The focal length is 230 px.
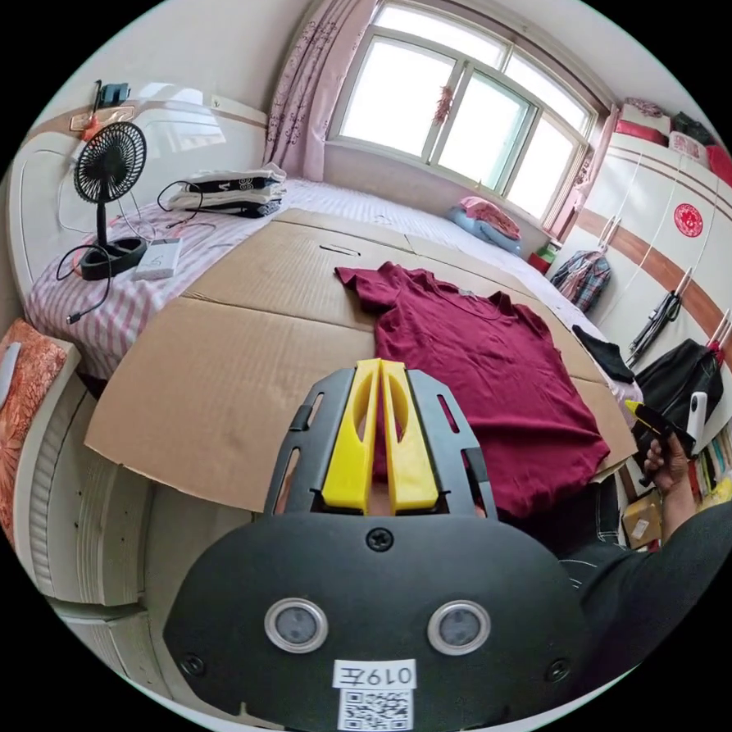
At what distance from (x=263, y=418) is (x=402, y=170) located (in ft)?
9.761

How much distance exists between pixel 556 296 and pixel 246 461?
7.380ft

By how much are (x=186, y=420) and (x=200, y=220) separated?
2.948ft

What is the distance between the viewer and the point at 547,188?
224.8 cm

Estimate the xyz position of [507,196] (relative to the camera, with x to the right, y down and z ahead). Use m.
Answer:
(2.051, -2.455, 2.426)

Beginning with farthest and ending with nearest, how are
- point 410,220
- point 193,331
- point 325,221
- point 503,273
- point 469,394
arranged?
1. point 410,220
2. point 503,273
3. point 325,221
4. point 469,394
5. point 193,331

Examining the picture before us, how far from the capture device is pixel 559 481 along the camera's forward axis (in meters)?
0.304

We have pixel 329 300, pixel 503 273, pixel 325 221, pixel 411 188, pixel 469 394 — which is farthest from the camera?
pixel 411 188

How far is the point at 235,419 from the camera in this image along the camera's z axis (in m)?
0.257

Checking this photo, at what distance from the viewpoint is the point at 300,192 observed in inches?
56.00

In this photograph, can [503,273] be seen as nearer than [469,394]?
No

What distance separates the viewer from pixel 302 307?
1.451ft

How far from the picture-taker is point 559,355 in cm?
60.0

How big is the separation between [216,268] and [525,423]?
764 mm

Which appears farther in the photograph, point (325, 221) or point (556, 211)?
point (556, 211)

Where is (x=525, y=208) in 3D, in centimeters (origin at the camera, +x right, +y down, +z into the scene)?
(247.0, -242.9, 255.9)

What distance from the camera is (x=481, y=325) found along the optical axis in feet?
1.922

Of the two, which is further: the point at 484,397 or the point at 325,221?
the point at 325,221

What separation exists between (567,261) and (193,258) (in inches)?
145.25

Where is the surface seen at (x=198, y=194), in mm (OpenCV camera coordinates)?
(-748, -752, 689)

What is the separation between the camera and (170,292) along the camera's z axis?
379mm

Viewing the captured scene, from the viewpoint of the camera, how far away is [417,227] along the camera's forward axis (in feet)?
4.825

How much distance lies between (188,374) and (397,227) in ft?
4.690
